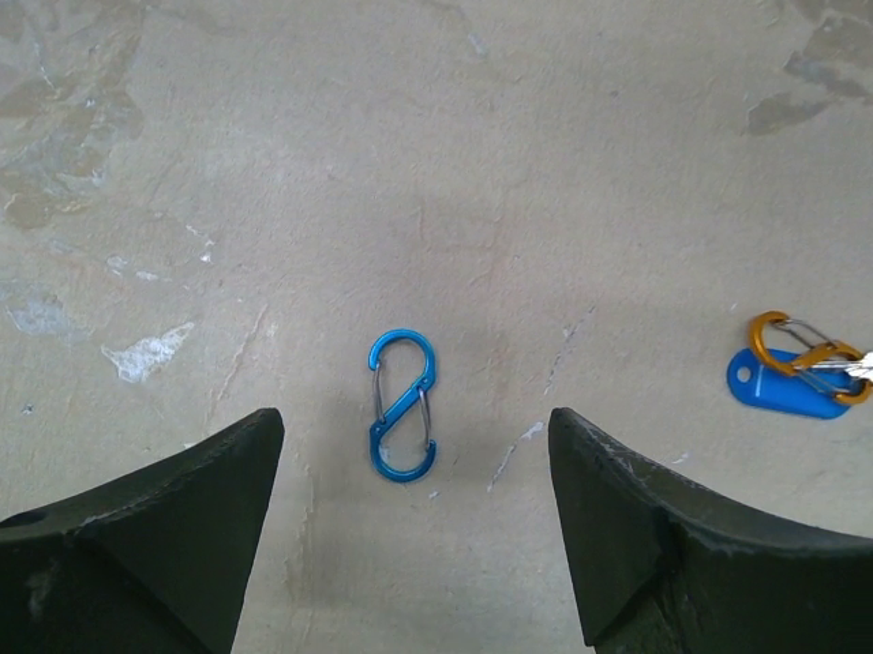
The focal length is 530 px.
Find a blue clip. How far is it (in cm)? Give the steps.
Pixel: (416, 394)
Edge pixels: (402, 330), (402, 481)
Size in pixels = 481 - 330 = 151 px
True size: about 5.1 cm
Depth = focal length * true size / size in pixels = 530 * 5.1 / 151 = 17.9 cm
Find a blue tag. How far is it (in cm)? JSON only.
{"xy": [756, 384], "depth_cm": 19.2}
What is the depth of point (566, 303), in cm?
19.0
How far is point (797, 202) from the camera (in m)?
0.198
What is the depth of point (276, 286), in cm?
18.3
